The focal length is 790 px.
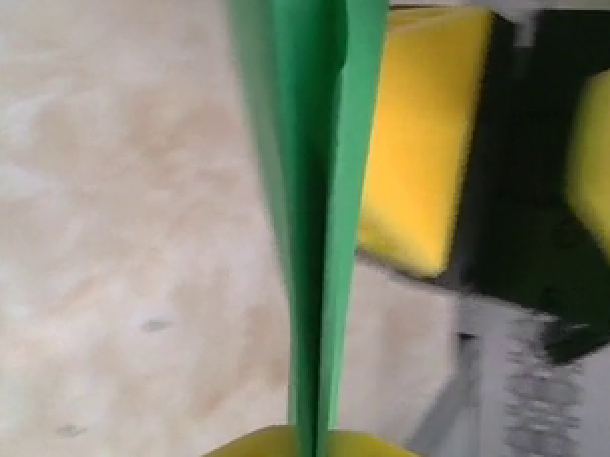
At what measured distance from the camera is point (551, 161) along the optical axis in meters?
0.174

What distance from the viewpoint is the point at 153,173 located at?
0.292 meters

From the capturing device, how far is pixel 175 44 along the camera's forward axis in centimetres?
29.4

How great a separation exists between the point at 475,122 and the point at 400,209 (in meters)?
0.031

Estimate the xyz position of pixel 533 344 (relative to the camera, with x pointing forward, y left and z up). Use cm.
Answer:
(77.4, -22.5, -11.3)

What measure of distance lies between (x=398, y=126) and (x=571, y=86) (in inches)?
2.13

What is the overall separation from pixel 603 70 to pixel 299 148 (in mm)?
123

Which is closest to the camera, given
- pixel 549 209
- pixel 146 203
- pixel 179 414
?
pixel 549 209

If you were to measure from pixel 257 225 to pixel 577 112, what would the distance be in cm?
21.6

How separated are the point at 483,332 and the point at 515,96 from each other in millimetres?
645

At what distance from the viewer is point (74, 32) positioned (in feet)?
0.802

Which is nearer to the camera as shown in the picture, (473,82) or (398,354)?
(473,82)

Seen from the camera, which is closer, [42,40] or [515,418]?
[42,40]

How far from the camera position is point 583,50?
170mm

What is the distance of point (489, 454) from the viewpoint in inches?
32.58

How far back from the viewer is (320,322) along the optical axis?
0.067 meters

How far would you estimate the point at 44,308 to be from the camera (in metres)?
0.249

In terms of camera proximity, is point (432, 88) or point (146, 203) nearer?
point (432, 88)

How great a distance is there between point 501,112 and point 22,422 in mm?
174

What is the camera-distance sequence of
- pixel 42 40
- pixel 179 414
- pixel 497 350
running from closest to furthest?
1. pixel 42 40
2. pixel 179 414
3. pixel 497 350

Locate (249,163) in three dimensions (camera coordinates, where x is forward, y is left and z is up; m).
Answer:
(0.354, 0.025, 0.030)

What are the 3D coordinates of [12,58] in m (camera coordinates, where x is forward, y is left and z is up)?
(0.224, 0.085, 0.049)

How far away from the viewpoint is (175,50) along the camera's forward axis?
0.295m
